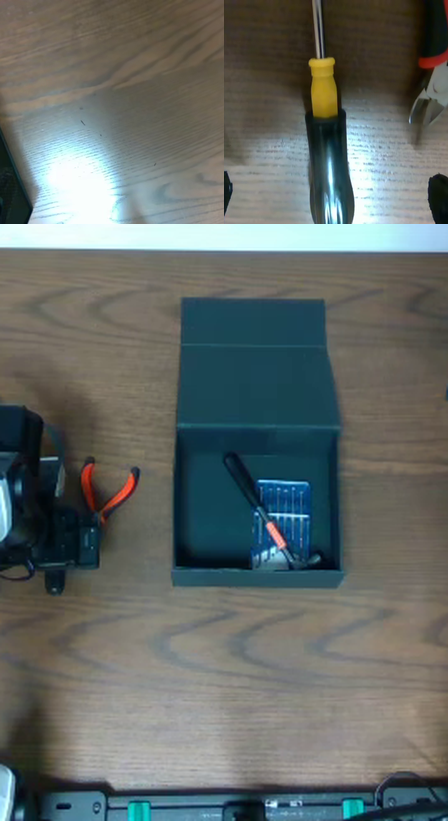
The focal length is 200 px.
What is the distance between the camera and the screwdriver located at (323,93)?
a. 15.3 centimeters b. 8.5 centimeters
b.
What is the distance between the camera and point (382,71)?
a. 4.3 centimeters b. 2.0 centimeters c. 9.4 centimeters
c.
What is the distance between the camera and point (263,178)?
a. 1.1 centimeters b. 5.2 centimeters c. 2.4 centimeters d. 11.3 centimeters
d.
